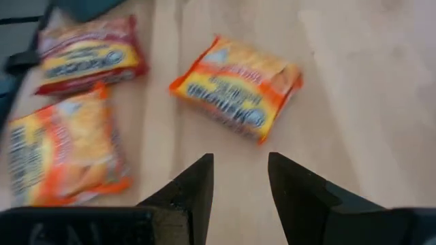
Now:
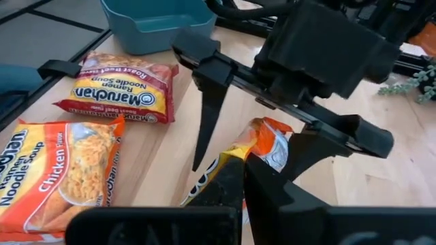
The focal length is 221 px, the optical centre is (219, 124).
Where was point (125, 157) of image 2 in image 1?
[120, 116]
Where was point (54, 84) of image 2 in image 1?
[25, 77]
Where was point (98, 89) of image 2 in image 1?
[65, 65]
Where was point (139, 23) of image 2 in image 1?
out of view
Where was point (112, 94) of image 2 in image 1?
[81, 64]
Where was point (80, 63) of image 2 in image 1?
[38, 48]
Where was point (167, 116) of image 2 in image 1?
[142, 66]
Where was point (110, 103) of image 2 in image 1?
[83, 74]
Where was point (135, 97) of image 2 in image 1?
[104, 59]
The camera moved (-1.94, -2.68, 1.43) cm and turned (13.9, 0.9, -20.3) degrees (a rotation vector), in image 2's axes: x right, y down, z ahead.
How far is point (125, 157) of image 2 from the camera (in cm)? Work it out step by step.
Same point in image 1: (120, 116)
Lens distortion: small
Corrected for the turn = (120, 116) rotated by (-13.9, -0.9, 20.3) degrees = (115, 134)
Parallax in y = 134 - 157 = -23 px
Pixels from centre = 134 - 124 = 10 px
Depth = (focal length × move down - pixels from centre × move ahead) / parallax = (221 × (-2.68) - 10 × 1.43) / (-23) = (-592.28 - 14.3) / (-23) = -606.58 / (-23) = 26.4 cm
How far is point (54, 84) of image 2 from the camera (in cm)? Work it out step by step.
Same point in image 1: (25, 77)
Lens distortion: small
Corrected for the turn = (25, 77) rotated by (-13.9, -0.9, 20.3) degrees = (48, 68)
Parallax in y = 68 - 84 = -16 px
Pixels from centre = 68 - 124 = -56 px
Depth = (focal length × move down - pixels from centre × move ahead) / parallax = (221 × (-2.68) - (-56) × 1.43) / (-16) = (-592.28 - (-80.08)) / (-16) = -512.2 / (-16) = 32.0 cm
